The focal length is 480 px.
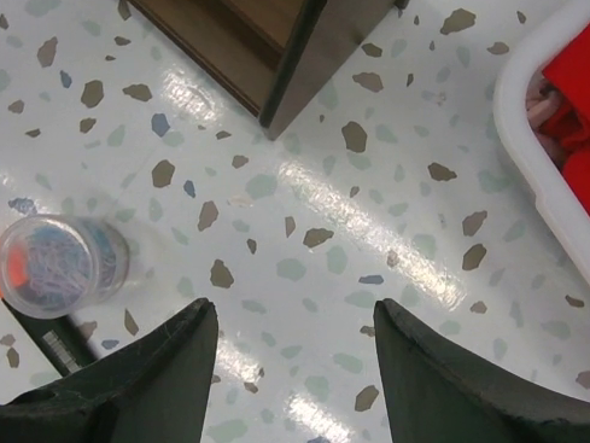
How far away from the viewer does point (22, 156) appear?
32.1 centimetres

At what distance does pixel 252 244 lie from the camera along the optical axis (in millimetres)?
318

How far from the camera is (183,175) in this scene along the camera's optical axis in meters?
0.32

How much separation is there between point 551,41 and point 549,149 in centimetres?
6.6

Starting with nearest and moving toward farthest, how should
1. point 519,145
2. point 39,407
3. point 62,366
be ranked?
1. point 39,407
2. point 519,145
3. point 62,366

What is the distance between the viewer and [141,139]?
1.051 ft

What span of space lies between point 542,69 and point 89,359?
31.2 centimetres

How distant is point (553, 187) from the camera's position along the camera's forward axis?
8.33 inches

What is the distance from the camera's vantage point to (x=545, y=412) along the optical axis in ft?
0.20

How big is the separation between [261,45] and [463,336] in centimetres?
22.5

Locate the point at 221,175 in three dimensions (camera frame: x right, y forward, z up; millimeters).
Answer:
(-49, 319, 30)

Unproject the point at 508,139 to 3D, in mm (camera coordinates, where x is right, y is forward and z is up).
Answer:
(96, 214, 37)

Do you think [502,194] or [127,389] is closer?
[127,389]

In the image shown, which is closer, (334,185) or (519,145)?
(519,145)

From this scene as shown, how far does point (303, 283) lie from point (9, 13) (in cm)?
26.6

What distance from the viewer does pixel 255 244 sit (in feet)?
1.04

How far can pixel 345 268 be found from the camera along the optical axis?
12.48 inches

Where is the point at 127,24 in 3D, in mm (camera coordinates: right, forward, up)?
(-112, 322, 131)

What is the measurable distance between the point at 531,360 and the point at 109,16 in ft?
1.20

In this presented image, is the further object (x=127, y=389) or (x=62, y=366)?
(x=62, y=366)

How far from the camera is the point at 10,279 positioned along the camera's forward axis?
0.885 ft

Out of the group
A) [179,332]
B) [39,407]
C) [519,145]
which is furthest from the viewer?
[519,145]

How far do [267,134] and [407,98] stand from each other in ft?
0.32
